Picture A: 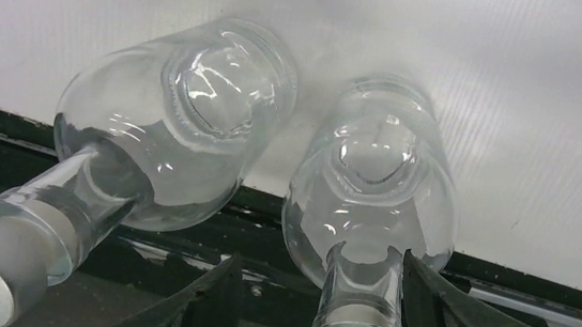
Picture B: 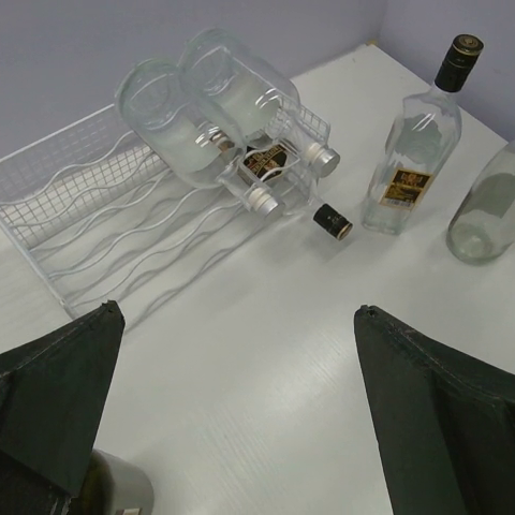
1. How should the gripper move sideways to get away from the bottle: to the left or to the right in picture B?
Left.
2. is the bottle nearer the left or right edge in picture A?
Left.
